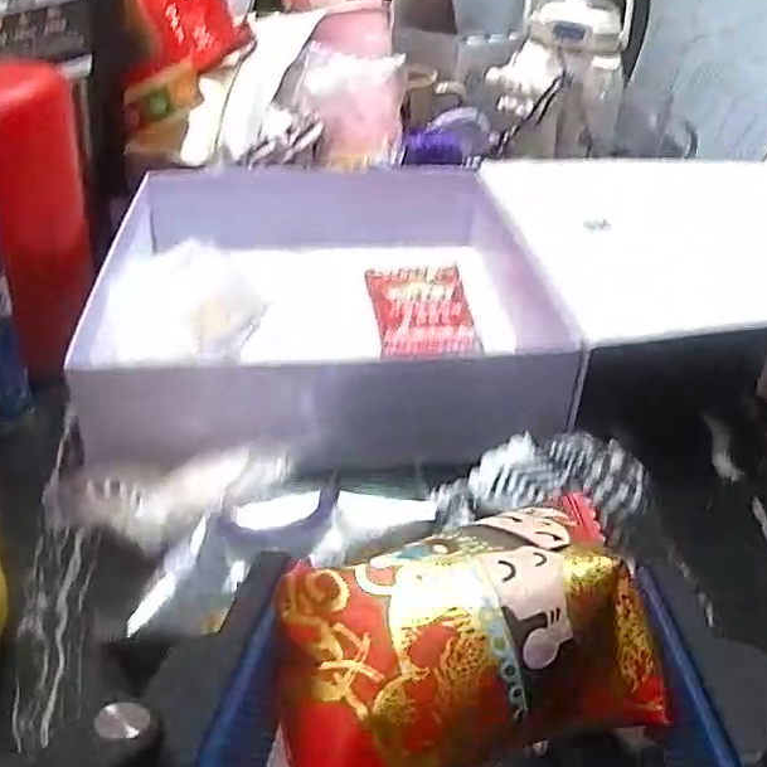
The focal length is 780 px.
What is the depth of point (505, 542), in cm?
10.5
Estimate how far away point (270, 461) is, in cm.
29.3
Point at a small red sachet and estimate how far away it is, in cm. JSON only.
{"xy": [421, 310], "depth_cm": 43.3}
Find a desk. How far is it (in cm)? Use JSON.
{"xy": [714, 477], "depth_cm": 35.6}
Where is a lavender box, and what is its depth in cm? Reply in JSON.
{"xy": [324, 388], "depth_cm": 31.5}
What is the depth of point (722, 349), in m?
0.450
